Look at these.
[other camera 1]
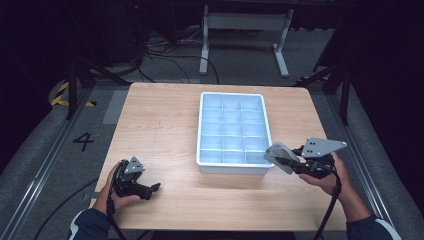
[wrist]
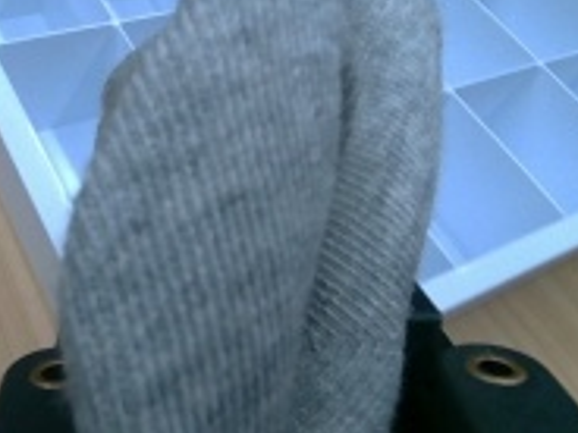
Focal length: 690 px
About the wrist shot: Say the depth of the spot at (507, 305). about 31 centimetres
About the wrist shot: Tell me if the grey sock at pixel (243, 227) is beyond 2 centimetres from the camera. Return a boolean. true
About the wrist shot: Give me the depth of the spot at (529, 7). about 38 centimetres
